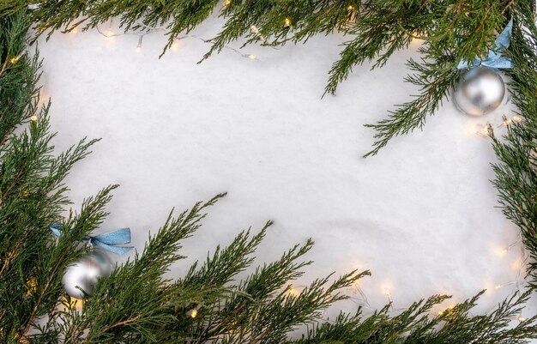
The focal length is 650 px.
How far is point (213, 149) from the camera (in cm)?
78.0
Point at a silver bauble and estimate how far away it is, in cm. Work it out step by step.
Position in the image: (479, 92)
Edges: (456, 106), (501, 77)
Size in the image = √((501 - 456)² + (106 - 77)²) = 54 px
Physical size ≈ 6.0 cm
Depth = focal length × physical size / size in the image = 650 × 6.0 / 54 = 72.2 cm
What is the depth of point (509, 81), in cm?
75.6
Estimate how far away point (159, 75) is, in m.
0.788
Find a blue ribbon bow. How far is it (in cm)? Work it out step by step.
Position in the image: (104, 239)
Edges: (51, 230), (132, 246)
Size in the image = √((132 - 51)² + (246 - 230)²) = 83 px
Physical size ≈ 9.6 cm
Depth = focal length × physical size / size in the image = 650 × 9.6 / 83 = 75.2 cm
